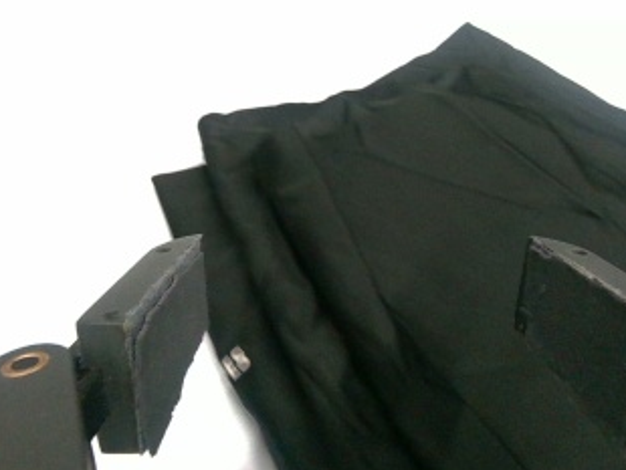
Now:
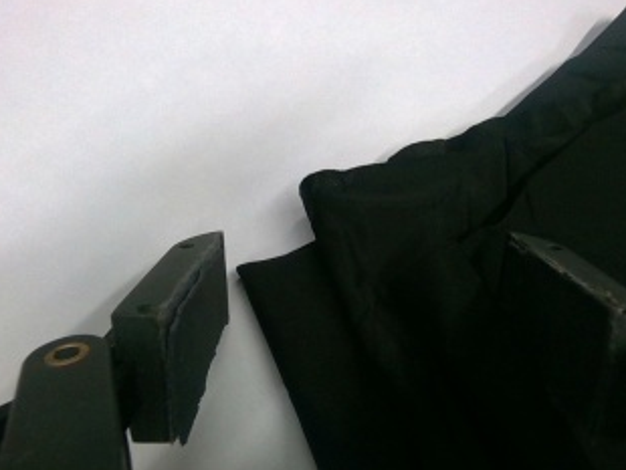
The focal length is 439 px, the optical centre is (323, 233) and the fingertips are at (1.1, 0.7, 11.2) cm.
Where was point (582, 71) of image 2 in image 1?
[424, 63]
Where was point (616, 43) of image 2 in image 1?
[453, 46]
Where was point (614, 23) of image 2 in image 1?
[454, 34]
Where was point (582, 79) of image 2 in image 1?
[423, 68]
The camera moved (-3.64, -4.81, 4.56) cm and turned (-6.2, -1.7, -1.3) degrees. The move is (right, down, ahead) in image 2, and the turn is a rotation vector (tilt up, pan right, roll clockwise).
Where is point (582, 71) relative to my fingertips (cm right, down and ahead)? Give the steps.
In image 1: (424, 63)
Lens distortion: small
Corrected for the turn = (424, 63) rotated by (6.2, 1.7, 1.3) degrees = (448, 7)
Disparity in x = 448 - 582 = -134 px
Pixels from centre = 448 - 323 = 125 px
Depth = (focal length × move right - pixels from centre × move ahead) / disparity = (439 × (-3.64) - 125 × 4.56) / (-134) = (-1597.96 - 570) / (-134) = -2167.96 / (-134) = 16.2 cm
Right of the camera = (x - centre x) × depth / focal length = (582 - 323) × 16.2 / 439 = 9.6 cm
Down from the camera = (y - centre y) × depth / focal length = (71 - 233) × 16.2 / 439 = -6.0 cm
Offset = (right, down, depth) - fingertips = (9.6, -6.0, 16.2) - (1.1, 0.7, 11.2) = (8.5, -6.7, 5.0) cm
If I closed now, would that point be between the fingertips? no
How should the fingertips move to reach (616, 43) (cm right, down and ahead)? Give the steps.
In image 1: (453, 46)
Lens distortion: small
Corrected for the turn = (453, 46) rotated by (6.2, 1.7, 1.3) degrees = (480, -12)
Disparity in x = 480 - 616 = -136 px
Pixels from centre = 480 - 323 = 157 px
Depth = (focal length × move right - pixels from centre × move ahead) / disparity = (439 × (-3.64) - 157 × 4.56) / (-136) = (-1597.96 - 715.92) / (-136) = -2313.88 / (-136) = 17.0 cm
Right of the camera ≈ 11.5 cm
Down from the camera ≈ -7.5 cm
Offset = (right, down, depth) - fingertips = (11.5, -7.5, 17.0) - (1.1, 0.7, 11.2) = (10.4, -8.2, 5.8) cm
If I closed now, would that point be between the fingertips? no
